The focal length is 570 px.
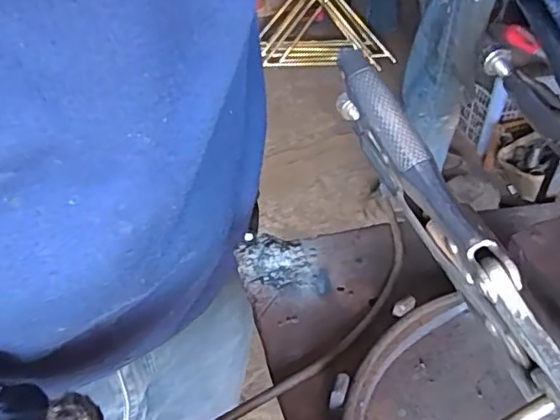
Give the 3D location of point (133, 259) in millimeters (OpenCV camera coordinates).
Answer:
(-58, 20, 232)

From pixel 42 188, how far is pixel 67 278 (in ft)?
0.13

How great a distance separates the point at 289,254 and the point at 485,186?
1373 mm

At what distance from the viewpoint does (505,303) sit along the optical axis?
0.17 m

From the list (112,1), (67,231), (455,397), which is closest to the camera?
(112,1)

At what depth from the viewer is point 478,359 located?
287 mm

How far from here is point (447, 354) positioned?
29.0cm

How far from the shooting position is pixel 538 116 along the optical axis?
0.840 ft

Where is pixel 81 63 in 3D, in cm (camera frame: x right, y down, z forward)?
(-5.7, -4.2, 16.9)

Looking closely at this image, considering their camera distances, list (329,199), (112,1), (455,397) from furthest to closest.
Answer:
(329,199) → (455,397) → (112,1)

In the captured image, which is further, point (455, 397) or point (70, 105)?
point (455, 397)

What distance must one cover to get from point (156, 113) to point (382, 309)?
0.564 feet

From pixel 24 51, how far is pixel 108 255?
0.277 feet

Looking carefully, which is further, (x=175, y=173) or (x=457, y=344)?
(x=457, y=344)

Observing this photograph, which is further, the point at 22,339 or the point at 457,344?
the point at 457,344

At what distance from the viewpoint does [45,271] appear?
224 mm

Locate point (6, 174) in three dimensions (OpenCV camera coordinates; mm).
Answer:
(-85, -11, 184)

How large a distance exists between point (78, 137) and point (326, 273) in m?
0.18

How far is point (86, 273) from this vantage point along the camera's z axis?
0.23 metres

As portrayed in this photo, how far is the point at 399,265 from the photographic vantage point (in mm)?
331

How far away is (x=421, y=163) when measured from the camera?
8.31 inches

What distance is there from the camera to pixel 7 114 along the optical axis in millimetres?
171
